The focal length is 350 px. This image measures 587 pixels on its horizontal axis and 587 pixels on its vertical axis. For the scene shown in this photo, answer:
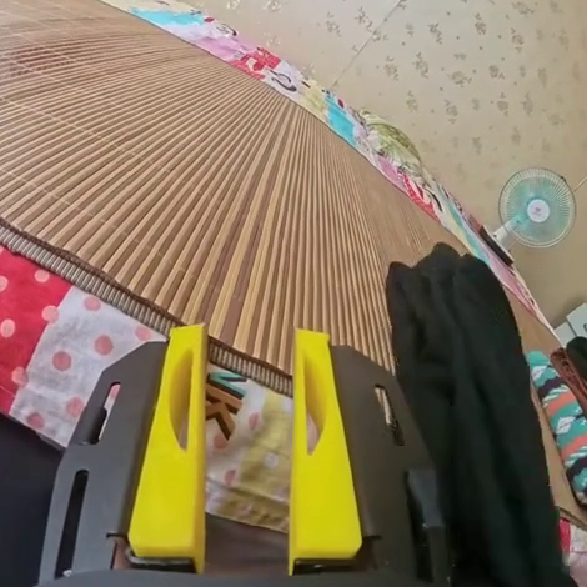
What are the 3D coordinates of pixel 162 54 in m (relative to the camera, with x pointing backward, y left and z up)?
(-0.526, 0.218, 0.433)

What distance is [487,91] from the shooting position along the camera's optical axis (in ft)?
4.081

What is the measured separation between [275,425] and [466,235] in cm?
112.1

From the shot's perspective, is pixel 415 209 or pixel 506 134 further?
pixel 506 134

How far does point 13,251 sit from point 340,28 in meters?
1.499

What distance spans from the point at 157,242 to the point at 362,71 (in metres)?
1.416

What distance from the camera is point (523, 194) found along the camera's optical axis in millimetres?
1287

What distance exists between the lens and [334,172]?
1.852ft

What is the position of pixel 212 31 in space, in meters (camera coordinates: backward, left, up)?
(-0.962, 0.235, 0.860)

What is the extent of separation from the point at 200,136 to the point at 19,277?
0.272 meters

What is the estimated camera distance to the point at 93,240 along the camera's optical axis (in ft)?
0.583

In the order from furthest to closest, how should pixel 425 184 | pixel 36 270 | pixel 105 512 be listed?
1. pixel 425 184
2. pixel 36 270
3. pixel 105 512

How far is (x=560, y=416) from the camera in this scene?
0.524 m

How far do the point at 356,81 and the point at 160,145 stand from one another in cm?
129.3

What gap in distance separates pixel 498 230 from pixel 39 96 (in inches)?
65.07

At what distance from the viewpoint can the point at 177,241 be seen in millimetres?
222

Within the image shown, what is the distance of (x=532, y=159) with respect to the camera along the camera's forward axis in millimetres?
1367

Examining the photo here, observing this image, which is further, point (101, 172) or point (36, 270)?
point (101, 172)

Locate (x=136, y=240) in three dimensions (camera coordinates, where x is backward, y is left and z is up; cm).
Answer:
(-19.9, 9.3, 3.4)

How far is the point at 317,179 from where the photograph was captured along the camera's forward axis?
0.484 m

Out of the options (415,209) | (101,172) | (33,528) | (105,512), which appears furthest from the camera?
(415,209)

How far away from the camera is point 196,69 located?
0.560 metres

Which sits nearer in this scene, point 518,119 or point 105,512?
point 105,512
